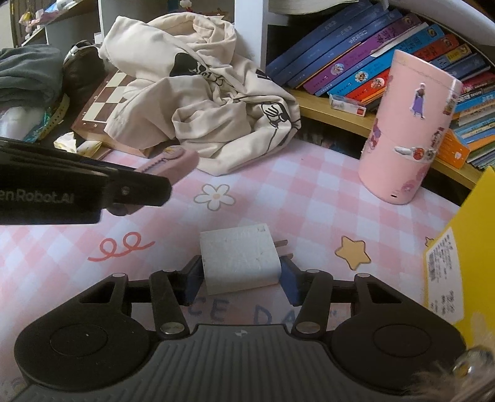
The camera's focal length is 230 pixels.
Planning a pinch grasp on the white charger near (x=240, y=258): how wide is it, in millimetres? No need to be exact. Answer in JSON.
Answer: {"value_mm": 45}
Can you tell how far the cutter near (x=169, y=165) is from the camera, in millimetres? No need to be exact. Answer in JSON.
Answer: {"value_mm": 148}
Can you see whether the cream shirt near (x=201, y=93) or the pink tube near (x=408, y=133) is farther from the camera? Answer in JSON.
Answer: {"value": "cream shirt"}
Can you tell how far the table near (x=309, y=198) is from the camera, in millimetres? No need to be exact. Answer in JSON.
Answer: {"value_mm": 233}
